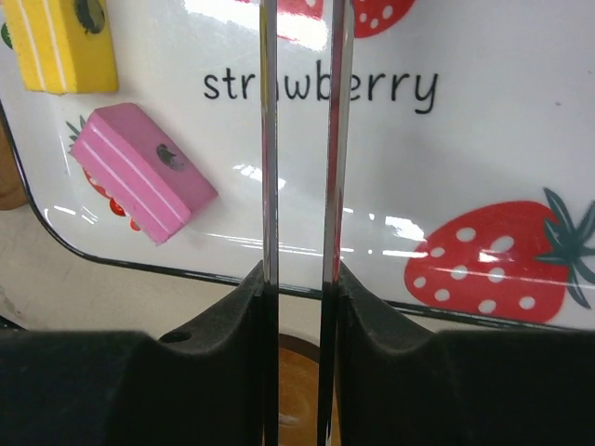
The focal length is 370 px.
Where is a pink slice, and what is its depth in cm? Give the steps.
Position in the image: (139, 172)
Endpoints: (90, 114), (189, 220)
Size in pixels = sqrt((189 - 90)**2 + (220 - 114)**2) = 145 px
True size ~ 6.7 cm
Distance from the camera = focal length * true size / size in pixels = 370 * 6.7 / 145 = 17.1 cm
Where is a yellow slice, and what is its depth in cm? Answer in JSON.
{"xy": [60, 42], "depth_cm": 15.8}
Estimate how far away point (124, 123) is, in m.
0.17
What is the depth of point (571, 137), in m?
0.14
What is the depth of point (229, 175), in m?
0.19
